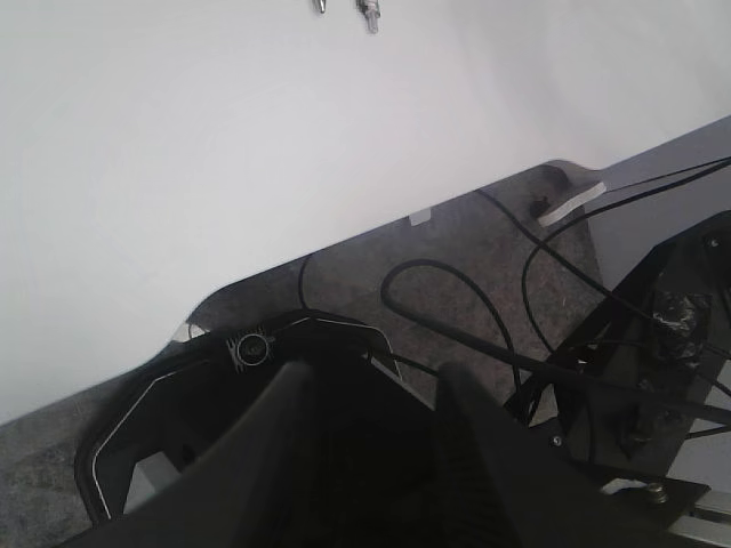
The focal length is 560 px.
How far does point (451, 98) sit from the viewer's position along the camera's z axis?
44.1 cm

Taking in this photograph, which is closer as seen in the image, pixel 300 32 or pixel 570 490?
pixel 570 490

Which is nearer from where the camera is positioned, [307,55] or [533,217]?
[307,55]

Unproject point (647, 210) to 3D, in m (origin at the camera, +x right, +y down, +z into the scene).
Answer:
(0.701, -0.113, 1.416)

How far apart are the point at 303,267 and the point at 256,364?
285 millimetres

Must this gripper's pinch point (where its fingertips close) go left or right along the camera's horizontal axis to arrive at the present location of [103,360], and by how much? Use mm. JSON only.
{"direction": "left", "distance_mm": 144}

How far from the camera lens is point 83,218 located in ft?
1.011

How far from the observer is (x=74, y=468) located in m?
0.839

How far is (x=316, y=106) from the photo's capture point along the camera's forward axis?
38.4 cm

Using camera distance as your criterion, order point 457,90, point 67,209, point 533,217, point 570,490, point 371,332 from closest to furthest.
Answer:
point 570,490
point 67,209
point 457,90
point 371,332
point 533,217

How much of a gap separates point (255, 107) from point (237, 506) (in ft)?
1.064

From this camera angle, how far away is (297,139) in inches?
14.72

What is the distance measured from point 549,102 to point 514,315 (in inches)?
38.15

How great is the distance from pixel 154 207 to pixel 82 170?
0.041m

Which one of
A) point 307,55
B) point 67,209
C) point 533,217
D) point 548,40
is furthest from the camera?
point 533,217

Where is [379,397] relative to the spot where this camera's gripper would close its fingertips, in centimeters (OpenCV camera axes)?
(1.5, 16.1, 63.9)

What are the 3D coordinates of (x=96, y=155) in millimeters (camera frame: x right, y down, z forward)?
(-150, -56, 315)

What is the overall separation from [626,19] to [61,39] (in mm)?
503

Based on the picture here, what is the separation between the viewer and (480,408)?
3.78 inches

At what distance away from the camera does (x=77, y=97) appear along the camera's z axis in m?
0.314

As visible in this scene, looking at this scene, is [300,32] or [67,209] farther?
[300,32]

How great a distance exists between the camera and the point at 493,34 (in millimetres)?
471

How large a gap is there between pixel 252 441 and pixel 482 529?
1.41 inches

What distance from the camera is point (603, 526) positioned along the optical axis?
6.4 cm

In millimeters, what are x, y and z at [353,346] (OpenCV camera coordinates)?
(-23, 157, 968)

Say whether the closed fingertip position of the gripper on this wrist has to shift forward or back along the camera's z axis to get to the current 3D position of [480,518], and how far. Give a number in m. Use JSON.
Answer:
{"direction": "back", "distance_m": 0.039}

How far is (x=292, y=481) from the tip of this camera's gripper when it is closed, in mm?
31
